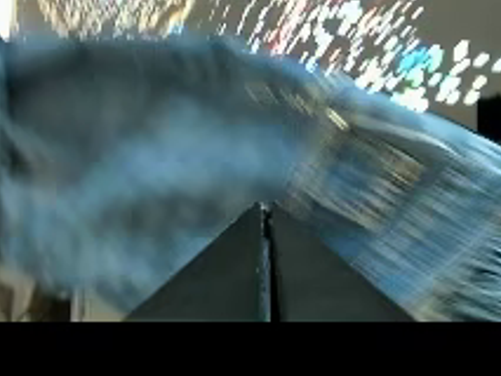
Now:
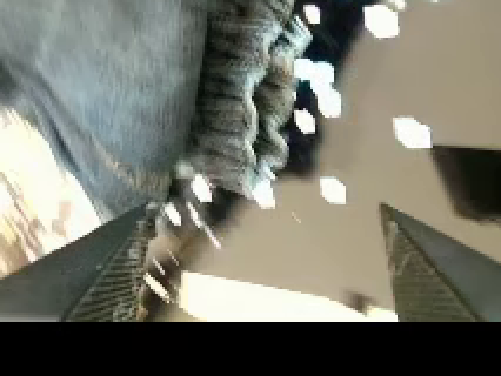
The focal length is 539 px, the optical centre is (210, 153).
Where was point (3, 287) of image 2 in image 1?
on the gripper
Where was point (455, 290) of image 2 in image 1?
on the gripper
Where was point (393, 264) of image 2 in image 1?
on the gripper
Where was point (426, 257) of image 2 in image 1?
on the gripper
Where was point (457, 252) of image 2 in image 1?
on the gripper
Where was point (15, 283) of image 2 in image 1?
on the gripper
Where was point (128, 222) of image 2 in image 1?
on the gripper
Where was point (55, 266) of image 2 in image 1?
on the gripper
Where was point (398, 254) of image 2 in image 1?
on the gripper
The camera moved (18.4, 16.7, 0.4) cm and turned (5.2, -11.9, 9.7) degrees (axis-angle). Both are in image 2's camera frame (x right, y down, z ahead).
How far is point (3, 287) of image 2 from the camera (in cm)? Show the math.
Same point in image 1: it moves with the camera, so can't triangulate
Estimated depth ≈ 11.1 cm
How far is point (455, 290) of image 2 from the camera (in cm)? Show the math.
Same point in image 1: it moves with the camera, so can't triangulate
Estimated depth ≈ 11.8 cm
